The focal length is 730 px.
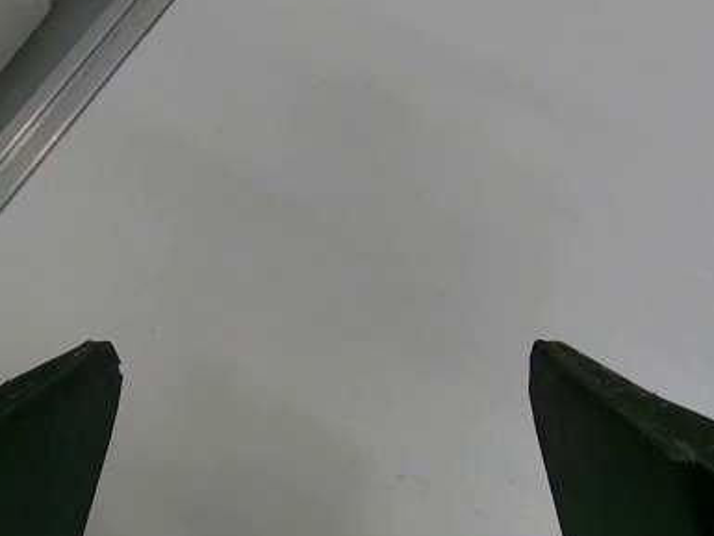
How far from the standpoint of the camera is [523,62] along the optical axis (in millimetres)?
320

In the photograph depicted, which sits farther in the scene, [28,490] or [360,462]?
[360,462]

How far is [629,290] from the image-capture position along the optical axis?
0.284 metres

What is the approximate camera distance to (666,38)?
1.055 ft

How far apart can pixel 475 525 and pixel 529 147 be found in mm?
154

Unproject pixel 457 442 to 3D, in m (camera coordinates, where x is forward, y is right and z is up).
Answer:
(0.267, 0.037, -0.064)

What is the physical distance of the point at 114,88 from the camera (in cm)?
32.5

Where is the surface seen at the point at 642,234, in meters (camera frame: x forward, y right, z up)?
(0.291, 0.114, 0.013)

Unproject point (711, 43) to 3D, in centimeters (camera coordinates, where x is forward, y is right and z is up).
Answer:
(32.0, 15.5, 9.8)

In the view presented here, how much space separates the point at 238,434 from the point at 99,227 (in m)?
0.107

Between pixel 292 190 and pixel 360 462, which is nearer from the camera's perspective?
pixel 360 462

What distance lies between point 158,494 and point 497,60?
0.228 meters

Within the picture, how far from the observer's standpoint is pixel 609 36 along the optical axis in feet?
1.061

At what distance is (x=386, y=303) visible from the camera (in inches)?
11.26

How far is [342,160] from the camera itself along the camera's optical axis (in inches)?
12.13

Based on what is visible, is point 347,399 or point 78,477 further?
point 347,399

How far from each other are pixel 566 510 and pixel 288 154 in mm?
217

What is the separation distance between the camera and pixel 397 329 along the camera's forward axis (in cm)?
28.2

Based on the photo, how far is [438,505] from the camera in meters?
0.260

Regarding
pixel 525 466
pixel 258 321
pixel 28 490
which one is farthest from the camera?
pixel 258 321

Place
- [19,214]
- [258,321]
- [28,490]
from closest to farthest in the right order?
[28,490]
[258,321]
[19,214]

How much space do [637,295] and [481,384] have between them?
7.1 centimetres

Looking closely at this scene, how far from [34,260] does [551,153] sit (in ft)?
0.722
